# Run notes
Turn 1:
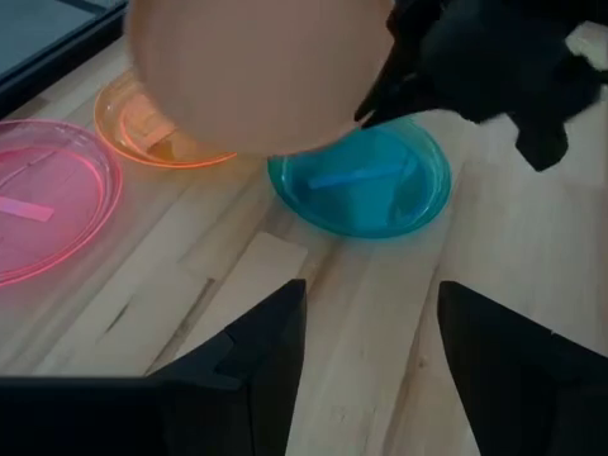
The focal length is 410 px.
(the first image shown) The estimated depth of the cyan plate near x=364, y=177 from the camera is 14.1 inches.
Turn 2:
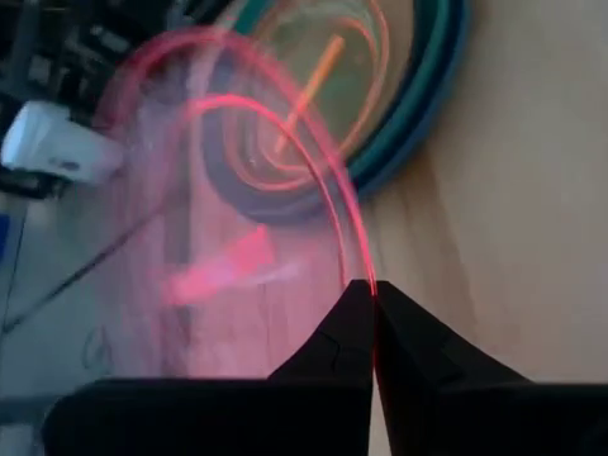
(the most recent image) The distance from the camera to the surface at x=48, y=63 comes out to 135.6 inches.
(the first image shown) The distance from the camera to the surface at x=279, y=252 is 12.2 inches.
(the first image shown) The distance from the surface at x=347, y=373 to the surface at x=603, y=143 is 14.7 inches.
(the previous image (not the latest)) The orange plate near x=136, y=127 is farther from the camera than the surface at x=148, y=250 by 2.9 inches.
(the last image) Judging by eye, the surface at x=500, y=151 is 8.9 inches from the camera.
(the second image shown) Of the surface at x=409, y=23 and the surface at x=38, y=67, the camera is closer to the surface at x=409, y=23.
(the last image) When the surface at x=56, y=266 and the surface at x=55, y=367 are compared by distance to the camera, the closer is the surface at x=55, y=367.
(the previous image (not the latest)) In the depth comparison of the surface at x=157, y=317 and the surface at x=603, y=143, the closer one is the surface at x=157, y=317.
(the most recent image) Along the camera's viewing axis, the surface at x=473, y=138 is 9.4 inches out.
